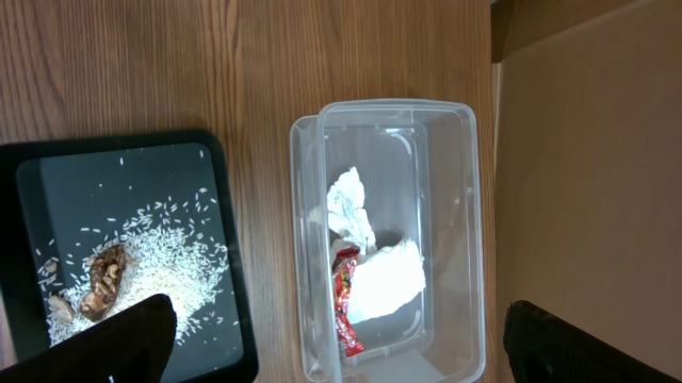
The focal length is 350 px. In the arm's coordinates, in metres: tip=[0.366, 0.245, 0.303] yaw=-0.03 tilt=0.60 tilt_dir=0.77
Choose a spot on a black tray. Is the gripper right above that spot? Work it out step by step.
Black tray: pixel (83, 170)
Going straight down, the gripper lands at: (218, 214)
Offset right in the image ≈ -0.120 m
Offset up in the image ≈ 0.045 m
Image right, in the arm's axes = (cos(yaw), sin(yaw)) = (cos(-0.03), sin(-0.03)) = (1.000, -0.030)
Image up, in the arm's axes = (-sin(yaw), cos(yaw)) = (0.030, 1.000)
Move = offset right × image right + offset up × image up = -0.120 × (1.000, -0.030) + 0.045 × (0.030, 1.000) = (-0.119, 0.049) m
Goal = tip + move = (0.366, 0.245) + (-0.119, 0.049) = (0.247, 0.294) m
Length of the move = √((-0.119)² + 0.049²) = 0.129 m
Lined up (within 0.02 m)? 0.129 ≥ 0.02, so no
